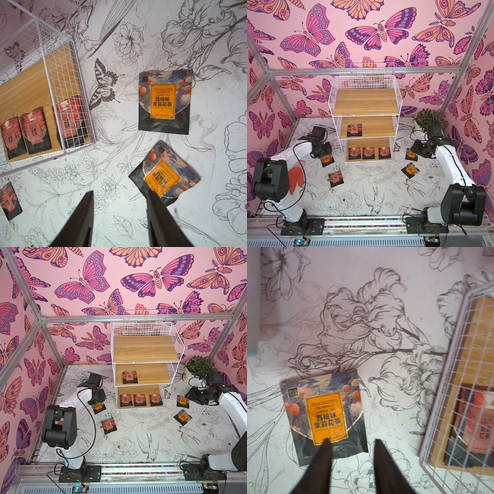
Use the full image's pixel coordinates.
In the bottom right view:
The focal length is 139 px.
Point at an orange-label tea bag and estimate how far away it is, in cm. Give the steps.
Location: (326, 416)
Endpoints: (322, 395), (331, 442)
Size in pixels = sqrt((331 - 322)^2 + (442 - 395)^2) = 48 px
True size: about 4.9 cm
Distance from the camera = focal length * true size / size in pixels = 139 * 4.9 / 48 = 14.2 cm
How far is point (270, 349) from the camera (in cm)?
13.5
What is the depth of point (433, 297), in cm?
15.3
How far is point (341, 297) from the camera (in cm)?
13.9
